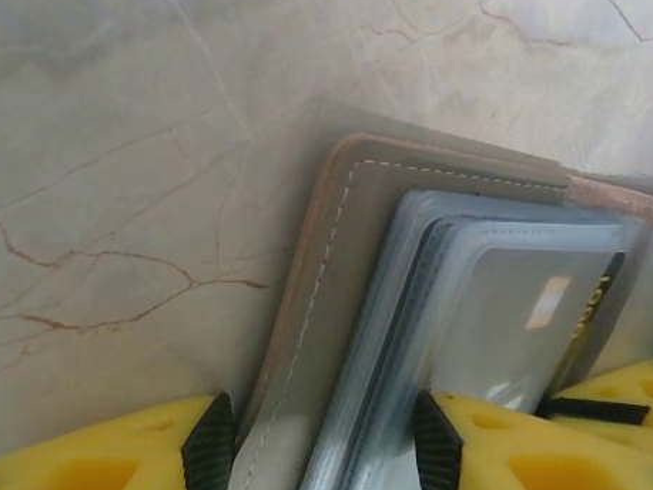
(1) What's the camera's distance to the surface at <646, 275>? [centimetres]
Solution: 13.2
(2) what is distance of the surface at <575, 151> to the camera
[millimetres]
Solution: 112
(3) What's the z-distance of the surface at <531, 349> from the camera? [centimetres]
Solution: 11.4
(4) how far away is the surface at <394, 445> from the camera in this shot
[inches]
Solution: 4.0
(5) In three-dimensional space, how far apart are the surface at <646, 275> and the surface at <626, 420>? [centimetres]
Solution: 3.3
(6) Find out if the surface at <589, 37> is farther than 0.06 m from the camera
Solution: Yes.
